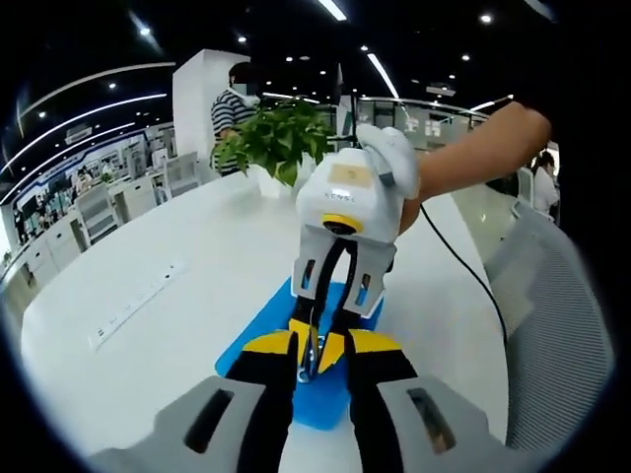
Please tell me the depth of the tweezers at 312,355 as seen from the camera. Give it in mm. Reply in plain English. From the viewpoint of this photo, the tweezers at 312,355 is 166 millimeters away.
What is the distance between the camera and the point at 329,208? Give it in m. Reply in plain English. The point at 329,208 is at a depth of 0.121 meters.
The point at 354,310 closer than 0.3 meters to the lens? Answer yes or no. yes
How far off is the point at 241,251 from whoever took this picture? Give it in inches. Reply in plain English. In this image, the depth of the point at 241,251 is roughly 16.5 inches.
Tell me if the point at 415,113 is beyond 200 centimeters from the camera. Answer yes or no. yes
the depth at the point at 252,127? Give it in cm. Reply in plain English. The point at 252,127 sits 55.9 centimeters from the camera.
